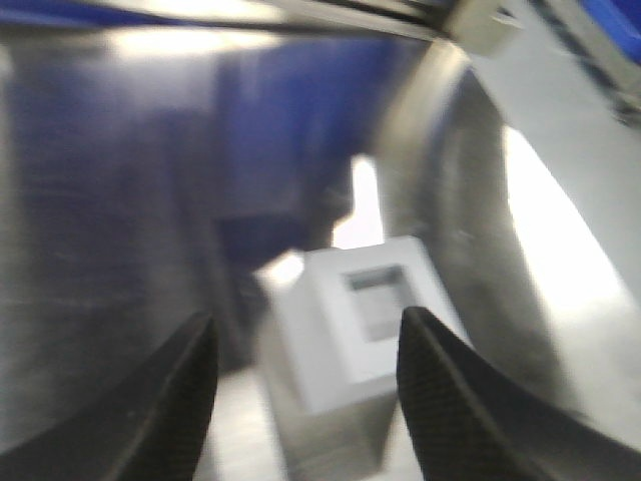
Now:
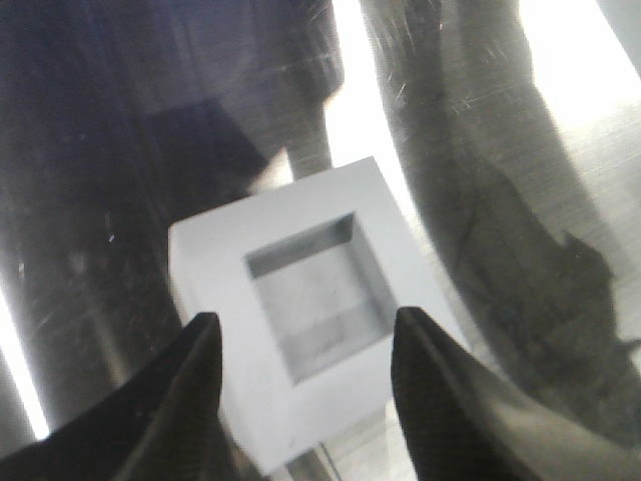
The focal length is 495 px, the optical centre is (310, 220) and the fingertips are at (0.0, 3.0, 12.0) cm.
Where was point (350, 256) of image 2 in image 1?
[397, 291]
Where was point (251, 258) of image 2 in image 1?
[350, 277]
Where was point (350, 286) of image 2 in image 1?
[396, 307]
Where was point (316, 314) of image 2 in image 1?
[377, 319]
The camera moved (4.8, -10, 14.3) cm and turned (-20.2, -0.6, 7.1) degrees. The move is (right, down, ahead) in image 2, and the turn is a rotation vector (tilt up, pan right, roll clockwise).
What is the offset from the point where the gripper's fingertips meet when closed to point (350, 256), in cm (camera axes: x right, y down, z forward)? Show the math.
In image 1: (397, 291)
Lens distortion: small
With the camera's turn undone = (397, 291) rotated by (20.2, 0.6, -7.1) degrees = (401, 103)
Disparity in y = 103 - 256 = -153 px
Pixels from centre = 103 - 220 = -117 px
Depth = (focal length · move down - pixels from centre · move ahead) / disparity = (495 · (-10) - (-117) · 14.3) / (-153) = (-4950 - (-1673.1)) / (-153) = -3276.9 / (-153) = 21.4 cm
Right of the camera = (x - centre x) · depth / focal length = (350 - 310) · 21.4 / 495 = 1.7 cm
Down from the camera = (y - centre y) · depth / focal length = (256 - 220) · 21.4 / 495 = 1.6 cm
From the fingertips = (right, down, depth) - fingertips = (1.7, 1.6, 21.4) - (0.0, 3.0, 12.0) = (1.7, -1.4, 9.4) cm
Between the fingers? no
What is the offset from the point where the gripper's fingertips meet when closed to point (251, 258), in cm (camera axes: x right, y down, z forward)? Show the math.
In image 1: (350, 277)
Lens distortion: small
With the camera's turn undone = (350, 277) rotated by (20.2, 0.6, -7.1) degrees = (352, 94)
Disparity in y = 94 - 258 = -164 px
Pixels from centre = 94 - 220 = -126 px
Depth = (focal length · move down - pixels from centre · move ahead) / disparity = (495 · (-10) - (-126) · 14.3) / (-164) = (-4950 - (-1801.8)) / (-164) = -3148.2 / (-164) = 19.2 cm
Right of the camera = (x - centre x) · depth / focal length = (251 - 310) · 19.2 / 495 = -2.3 cm
Down from the camera = (y - centre y) · depth / focal length = (258 - 220) · 19.2 / 495 = 1.5 cm
From the fingertips = (right, down, depth) - fingertips = (-2.3, 1.5, 19.2) - (0.0, 3.0, 12.0) = (-2.3, -1.5, 7.2) cm
Between the fingers? no
